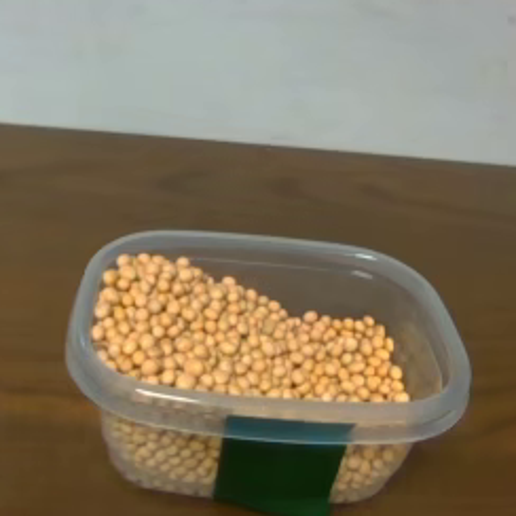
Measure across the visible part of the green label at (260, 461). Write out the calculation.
Real size ≈ 4.6 cm
Edge pixels: (220, 455), (335, 474)
Size in pixels = sqrt((335 - 220)^2 + (474 - 455)^2) = 117 px
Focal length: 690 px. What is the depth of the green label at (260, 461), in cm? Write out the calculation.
Distance from the camera = focal length * real size / size in pixels = 690 * 4.6 / 117 = 27.1 cm
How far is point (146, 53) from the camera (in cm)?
57.9
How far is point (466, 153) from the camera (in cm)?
63.3
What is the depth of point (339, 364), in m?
0.298
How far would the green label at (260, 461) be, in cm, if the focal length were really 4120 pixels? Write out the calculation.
Distance from the camera = focal length * real size / size in pixels = 4120 * 4.6 / 117 = 162.0 cm
